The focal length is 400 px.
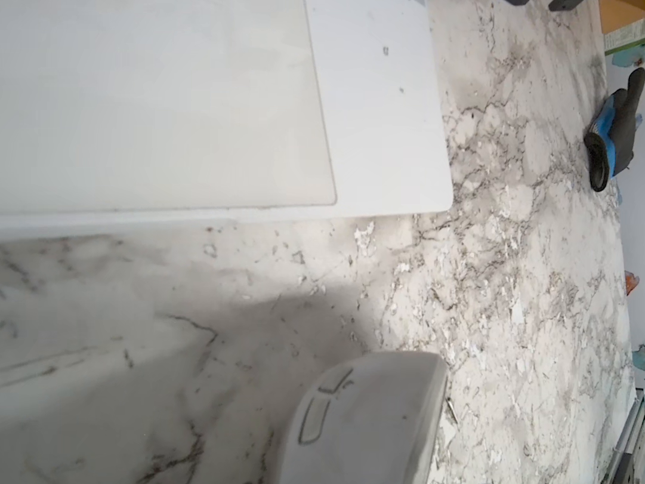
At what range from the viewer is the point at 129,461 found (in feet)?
0.32

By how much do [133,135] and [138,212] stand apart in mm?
17

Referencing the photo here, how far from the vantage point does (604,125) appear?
1.643ft

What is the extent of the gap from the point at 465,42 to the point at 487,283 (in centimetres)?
14.3

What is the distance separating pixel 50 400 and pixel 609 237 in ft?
2.10

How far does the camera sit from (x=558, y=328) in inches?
13.13

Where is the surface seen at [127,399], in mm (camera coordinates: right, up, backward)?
(-47, -36, -100)

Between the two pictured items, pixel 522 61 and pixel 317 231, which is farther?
pixel 522 61

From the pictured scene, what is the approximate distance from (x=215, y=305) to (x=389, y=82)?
0.12 meters

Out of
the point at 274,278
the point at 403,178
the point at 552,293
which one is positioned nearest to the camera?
the point at 274,278

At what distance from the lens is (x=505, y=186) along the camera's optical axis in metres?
0.28

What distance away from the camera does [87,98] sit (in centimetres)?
9.9

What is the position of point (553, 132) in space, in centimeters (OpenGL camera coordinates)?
(22.5, 9.8, -37.7)

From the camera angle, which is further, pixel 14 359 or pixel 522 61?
pixel 522 61

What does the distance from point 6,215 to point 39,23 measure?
0.125 feet

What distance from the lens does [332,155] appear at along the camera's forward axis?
148 mm

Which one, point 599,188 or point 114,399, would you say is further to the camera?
point 599,188

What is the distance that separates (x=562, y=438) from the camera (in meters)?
0.31

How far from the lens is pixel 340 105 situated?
15.4 centimetres

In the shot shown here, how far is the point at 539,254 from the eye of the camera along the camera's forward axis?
31.4 cm

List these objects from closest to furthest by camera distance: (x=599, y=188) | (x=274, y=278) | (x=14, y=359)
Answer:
(x=14, y=359) → (x=274, y=278) → (x=599, y=188)

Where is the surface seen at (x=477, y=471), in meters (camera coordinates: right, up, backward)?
(0.088, -0.122, -0.208)

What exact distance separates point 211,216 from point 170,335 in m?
0.03
